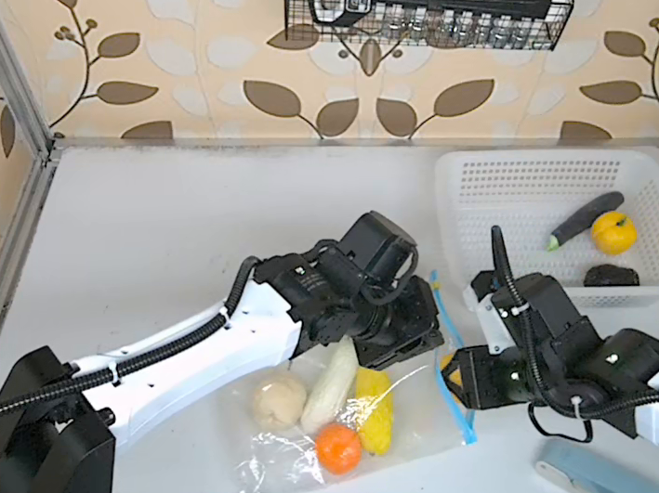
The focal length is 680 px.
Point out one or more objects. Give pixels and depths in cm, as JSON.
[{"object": "yellow orange with green stem", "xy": [614, 233], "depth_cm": 102.5}, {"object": "clear zip bag blue zipper", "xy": [326, 419], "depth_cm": 87.8}, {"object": "orange toy fruit", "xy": [339, 447], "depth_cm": 83.6}, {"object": "beige potato toy", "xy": [280, 403], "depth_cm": 87.1}, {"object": "dark eggplant toy", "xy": [599, 275], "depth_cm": 99.2}, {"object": "white plastic perforated basket", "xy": [557, 214], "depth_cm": 112.0}]
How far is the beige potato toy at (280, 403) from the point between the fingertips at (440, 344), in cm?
22.4
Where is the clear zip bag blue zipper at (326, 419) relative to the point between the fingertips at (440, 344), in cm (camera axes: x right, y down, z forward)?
-13.2, 11.1, 8.1
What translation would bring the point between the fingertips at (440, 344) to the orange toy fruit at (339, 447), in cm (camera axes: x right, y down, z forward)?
-11.6, 13.2, 3.9
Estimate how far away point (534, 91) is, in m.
1.187
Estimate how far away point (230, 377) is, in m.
0.541
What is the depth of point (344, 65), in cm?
113.8
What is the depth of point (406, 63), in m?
1.135
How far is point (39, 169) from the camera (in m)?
1.260
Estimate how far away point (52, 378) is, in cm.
46.1
